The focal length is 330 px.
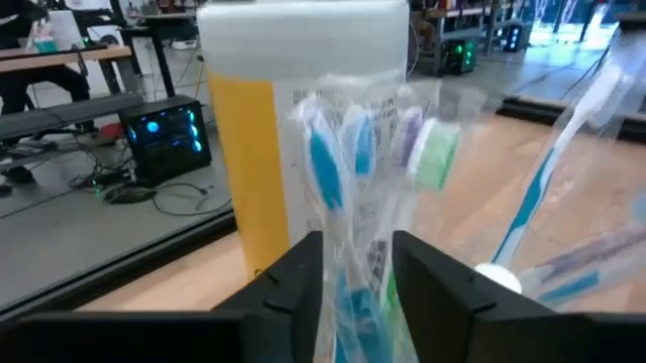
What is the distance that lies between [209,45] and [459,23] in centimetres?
526.5

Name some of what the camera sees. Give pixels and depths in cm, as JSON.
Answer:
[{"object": "upright toothbrush", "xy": [354, 304], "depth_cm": 13.0}]

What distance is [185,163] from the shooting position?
2.332m

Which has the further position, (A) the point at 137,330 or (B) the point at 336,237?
(B) the point at 336,237

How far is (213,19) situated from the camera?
13.8 cm

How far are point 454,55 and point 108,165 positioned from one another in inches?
165.37

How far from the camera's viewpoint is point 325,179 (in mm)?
116

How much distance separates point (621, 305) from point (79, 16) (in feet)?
8.753

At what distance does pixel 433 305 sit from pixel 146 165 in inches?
94.25

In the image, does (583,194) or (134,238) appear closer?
(583,194)

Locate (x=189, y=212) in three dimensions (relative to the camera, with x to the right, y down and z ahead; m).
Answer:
(-0.796, 0.161, 1.905)

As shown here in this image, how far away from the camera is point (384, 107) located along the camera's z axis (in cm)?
14.8

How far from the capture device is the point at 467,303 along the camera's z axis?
6.1 centimetres

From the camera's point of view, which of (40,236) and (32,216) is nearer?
(40,236)

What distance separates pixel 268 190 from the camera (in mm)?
164

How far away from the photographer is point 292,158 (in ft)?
0.495

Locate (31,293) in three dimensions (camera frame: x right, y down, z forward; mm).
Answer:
(-239, 89, 264)

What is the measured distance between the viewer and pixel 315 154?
11.4 centimetres
